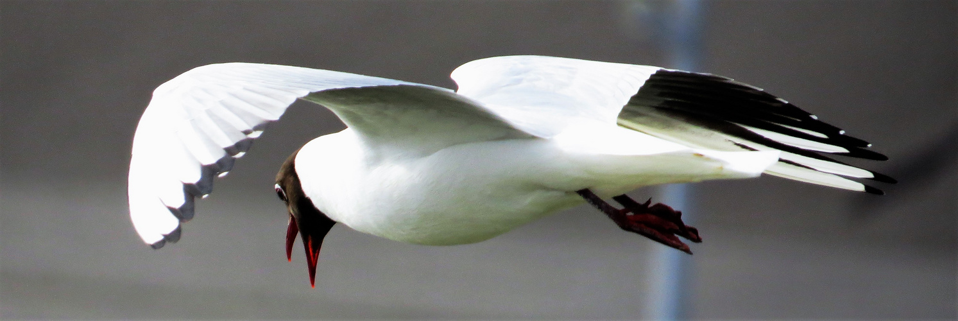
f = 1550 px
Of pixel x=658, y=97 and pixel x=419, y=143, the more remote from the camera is pixel x=658, y=97.
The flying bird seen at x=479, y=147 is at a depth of 78.3 cm.
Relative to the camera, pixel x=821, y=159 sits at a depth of 89.9 cm.
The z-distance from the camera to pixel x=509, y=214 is 78.7 cm.
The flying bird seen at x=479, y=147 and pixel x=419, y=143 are 3.4 cm apart.
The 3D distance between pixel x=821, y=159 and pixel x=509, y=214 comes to 21.6 cm.
